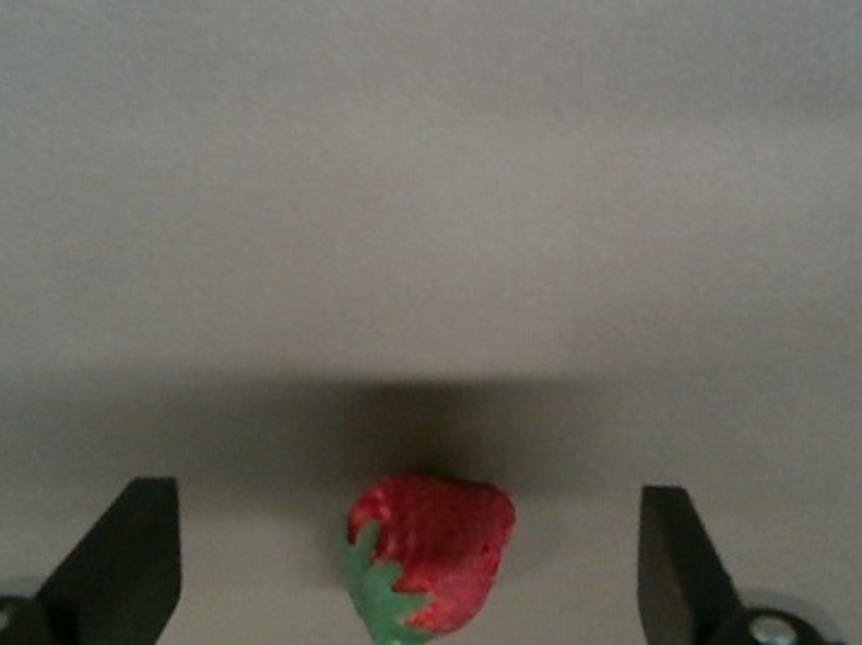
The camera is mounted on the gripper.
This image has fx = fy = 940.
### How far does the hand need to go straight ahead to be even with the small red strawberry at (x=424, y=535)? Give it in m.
about 0.007 m

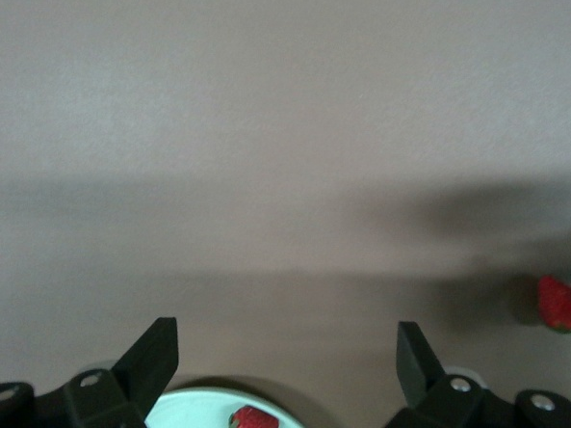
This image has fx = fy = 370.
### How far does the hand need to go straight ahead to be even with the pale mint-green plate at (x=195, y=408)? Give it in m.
about 0.106 m

